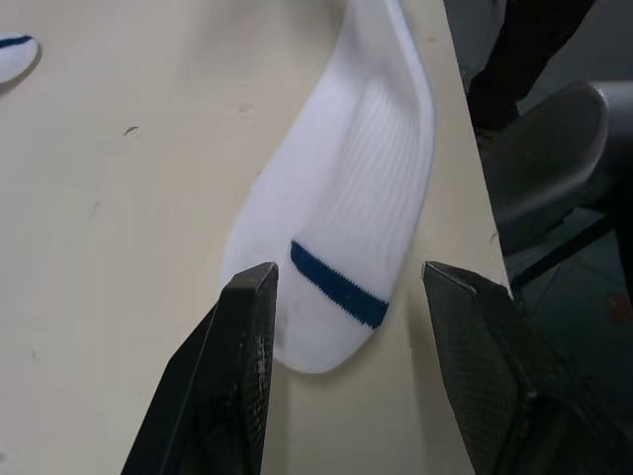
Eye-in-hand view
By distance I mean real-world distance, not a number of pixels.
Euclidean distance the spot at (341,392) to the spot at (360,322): 1 inch
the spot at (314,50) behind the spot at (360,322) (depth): 4 inches
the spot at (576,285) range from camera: 34 inches
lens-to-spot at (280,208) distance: 6 inches
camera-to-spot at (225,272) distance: 5 inches
